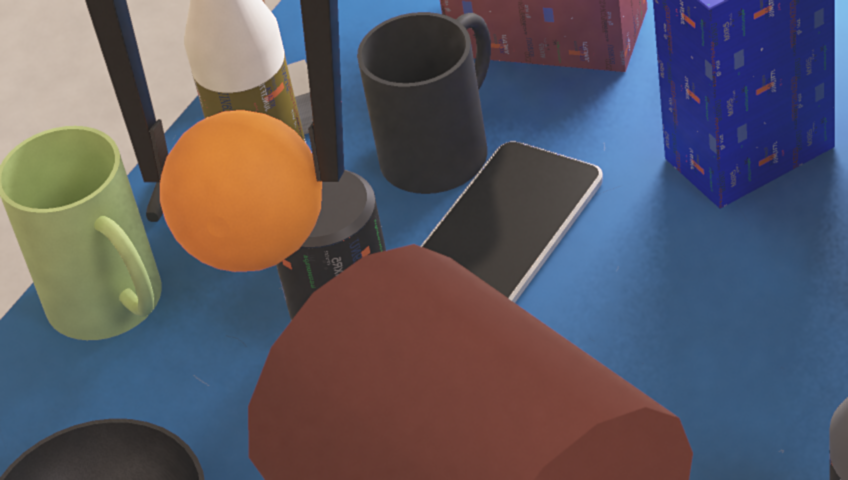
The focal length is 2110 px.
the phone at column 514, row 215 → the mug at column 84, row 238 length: 0.9 feet
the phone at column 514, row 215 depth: 4.5 feet
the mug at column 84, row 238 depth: 4.2 feet
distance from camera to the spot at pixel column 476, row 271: 4.4 feet
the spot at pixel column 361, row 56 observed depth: 4.5 feet
